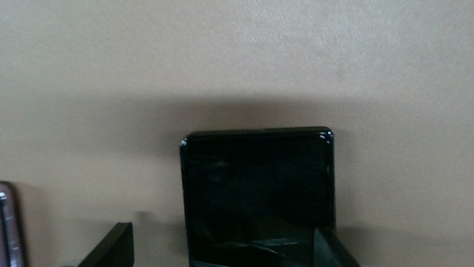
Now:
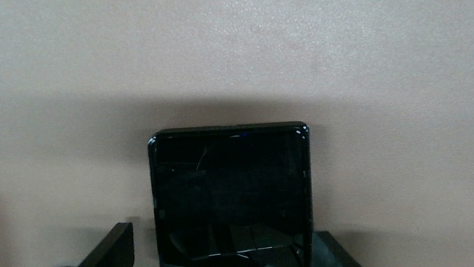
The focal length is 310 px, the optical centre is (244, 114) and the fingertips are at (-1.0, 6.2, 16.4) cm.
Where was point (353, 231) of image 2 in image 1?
[374, 233]
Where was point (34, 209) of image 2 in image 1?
[73, 202]
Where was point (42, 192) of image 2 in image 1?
[81, 187]
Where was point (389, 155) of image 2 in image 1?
[412, 161]
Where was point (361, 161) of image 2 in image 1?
[384, 166]
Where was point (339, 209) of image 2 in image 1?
[361, 212]
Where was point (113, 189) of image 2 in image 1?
[146, 186]
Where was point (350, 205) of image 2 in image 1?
[372, 208]
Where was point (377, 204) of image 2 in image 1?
[399, 208]
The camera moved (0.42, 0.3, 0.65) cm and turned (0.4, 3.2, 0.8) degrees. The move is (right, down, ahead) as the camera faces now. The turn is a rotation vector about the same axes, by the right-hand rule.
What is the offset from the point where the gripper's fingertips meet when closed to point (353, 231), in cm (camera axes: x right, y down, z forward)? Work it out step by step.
Same point in image 1: (374, 233)
Lens distortion: small
Corrected for the turn = (374, 233) rotated by (-0.4, -3.2, -0.8) degrees = (356, 231)
Parallax in x = 356 - 353 = 3 px, too small to triangulate
Depth ≈ 15.0 cm
Right of the camera = (x - centre x) · depth / focal length = (353 - 244) · 15.0 / 310 = 5.3 cm
Down from the camera = (y - centre y) · depth / focal length = (231 - 114) · 15.0 / 310 = 5.7 cm
Offset = (right, down, depth) - fingertips = (5.3, 5.7, 15.0) - (-1.0, 6.2, 16.4) = (6.3, -0.5, -1.4) cm
Between the fingers? no
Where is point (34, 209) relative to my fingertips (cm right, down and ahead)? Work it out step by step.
Same point in image 1: (73, 202)
Lens distortion: small
Corrected for the turn = (73, 202) rotated by (-0.4, -3.2, -0.8) degrees = (51, 210)
Parallax in x = 51 - 34 = 17 px
Pixels from centre = 51 - 244 = -193 px
Depth = (focal length · move right - pixels from centre · move ahead) / parallax = (310 · 0.42 - (-193) · 0.65) / 17 = (130.2 - (-125.45)) / 17 = 255.65 / 17 = 15.0 cm
Right of the camera = (x - centre x) · depth / focal length = (34 - 244) · 15.0 / 310 = -10.2 cm
Down from the camera = (y - centre y) · depth / focal length = (209 - 114) · 15.0 / 310 = 4.6 cm
Offset = (right, down, depth) - fingertips = (-10.2, 4.6, 15.0) - (-1.0, 6.2, 16.4) = (-9.2, -1.6, -1.4) cm
Between the fingers? no
